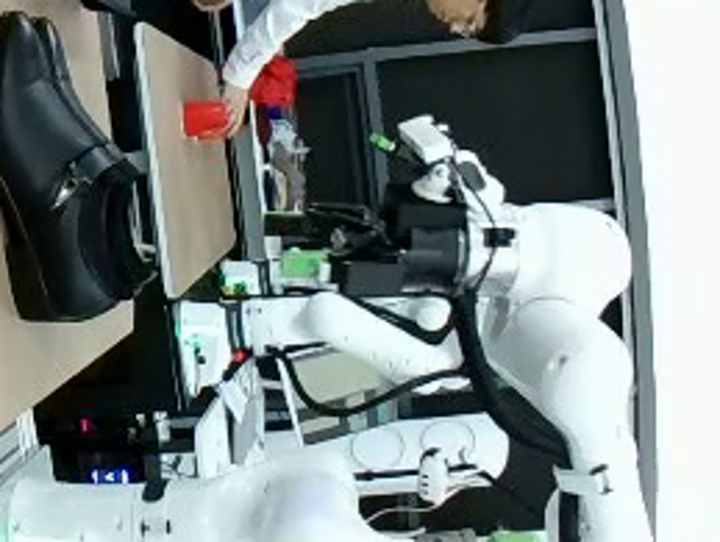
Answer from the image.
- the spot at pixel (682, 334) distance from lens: 422 centimetres
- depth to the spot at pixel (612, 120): 433 centimetres
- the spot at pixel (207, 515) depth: 105 centimetres
